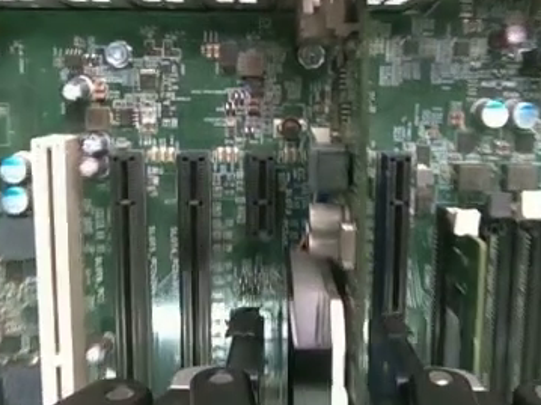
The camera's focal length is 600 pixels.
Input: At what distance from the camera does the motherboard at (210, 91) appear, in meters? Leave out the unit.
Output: 0.180
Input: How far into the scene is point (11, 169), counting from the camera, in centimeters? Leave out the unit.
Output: 17.6
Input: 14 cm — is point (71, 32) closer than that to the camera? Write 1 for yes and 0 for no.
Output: 0
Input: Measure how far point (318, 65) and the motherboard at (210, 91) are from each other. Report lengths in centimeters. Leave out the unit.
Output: 3.4
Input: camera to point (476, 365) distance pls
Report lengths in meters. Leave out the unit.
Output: 0.180
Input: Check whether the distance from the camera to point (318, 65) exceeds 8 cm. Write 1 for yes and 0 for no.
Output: 1
